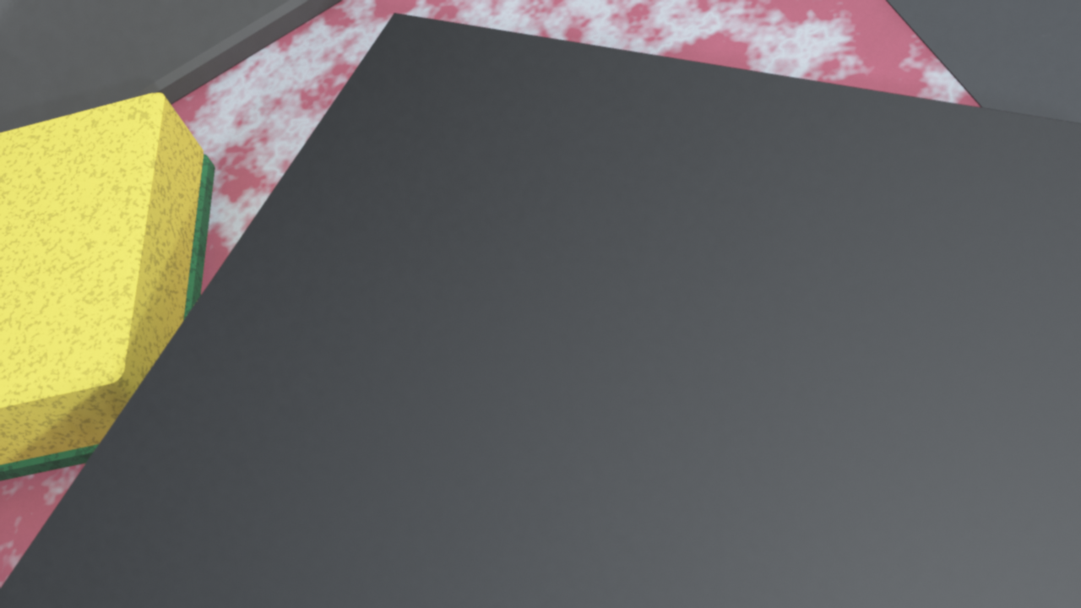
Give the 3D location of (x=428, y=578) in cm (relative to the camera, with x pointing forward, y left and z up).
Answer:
(24.5, 2.0, -4.8)

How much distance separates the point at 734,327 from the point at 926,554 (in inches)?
2.22

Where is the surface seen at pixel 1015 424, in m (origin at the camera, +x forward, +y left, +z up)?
(0.230, -0.079, -0.020)

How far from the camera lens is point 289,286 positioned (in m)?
0.294

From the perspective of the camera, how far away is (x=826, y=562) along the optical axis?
8.88 inches

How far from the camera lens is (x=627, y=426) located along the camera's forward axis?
0.823 feet

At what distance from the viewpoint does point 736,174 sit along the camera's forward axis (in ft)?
0.909

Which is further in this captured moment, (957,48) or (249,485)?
(957,48)

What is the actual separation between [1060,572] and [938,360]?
0.141ft

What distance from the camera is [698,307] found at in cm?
26.1

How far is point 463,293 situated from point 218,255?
11.7 cm

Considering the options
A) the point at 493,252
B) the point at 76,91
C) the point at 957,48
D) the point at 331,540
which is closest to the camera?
the point at 331,540

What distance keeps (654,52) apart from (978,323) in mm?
152

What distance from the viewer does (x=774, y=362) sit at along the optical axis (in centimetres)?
25.0

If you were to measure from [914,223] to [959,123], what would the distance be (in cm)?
2.5

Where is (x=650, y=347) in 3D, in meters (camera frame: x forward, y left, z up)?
(0.259, -0.021, -0.008)

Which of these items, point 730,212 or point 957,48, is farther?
point 957,48

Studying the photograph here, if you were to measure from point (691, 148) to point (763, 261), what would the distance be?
34 mm

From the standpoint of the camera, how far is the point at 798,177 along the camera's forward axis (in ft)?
0.893

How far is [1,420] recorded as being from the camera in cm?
32.5

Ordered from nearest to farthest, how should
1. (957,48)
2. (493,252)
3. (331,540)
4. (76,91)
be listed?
(331,540)
(493,252)
(957,48)
(76,91)

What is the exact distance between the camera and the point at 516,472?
252 mm
